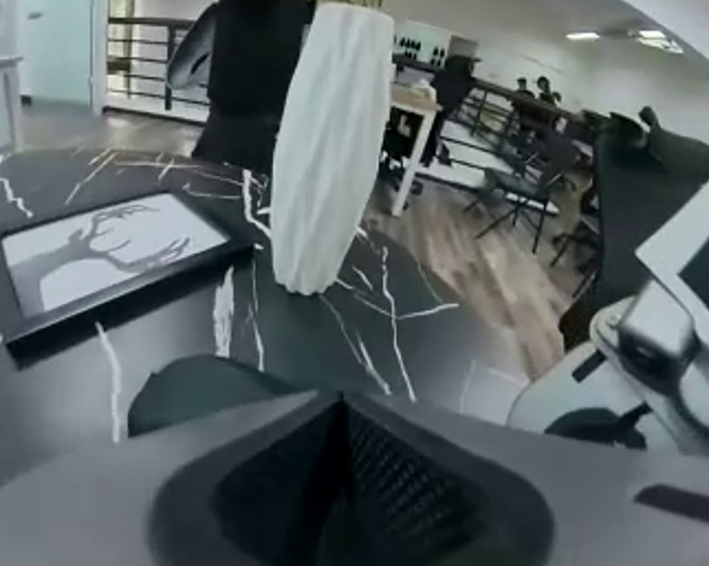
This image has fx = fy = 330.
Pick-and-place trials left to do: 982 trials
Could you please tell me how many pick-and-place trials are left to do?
There are 982 trials left to do.
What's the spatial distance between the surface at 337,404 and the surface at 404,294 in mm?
Around 208mm.
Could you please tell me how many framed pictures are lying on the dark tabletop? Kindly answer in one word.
One
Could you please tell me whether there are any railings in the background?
Yes, there are dark railings in the background.
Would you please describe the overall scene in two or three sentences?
A dark tabletop with white marble-like veins holds a tall white vase and a black-framed picture of an antlered animal. Behind it is a room with a wood-look floor, chairs, a light wooden table and dark railings, with people visible in the distance. Part of the gripper fills the bottom of the view.
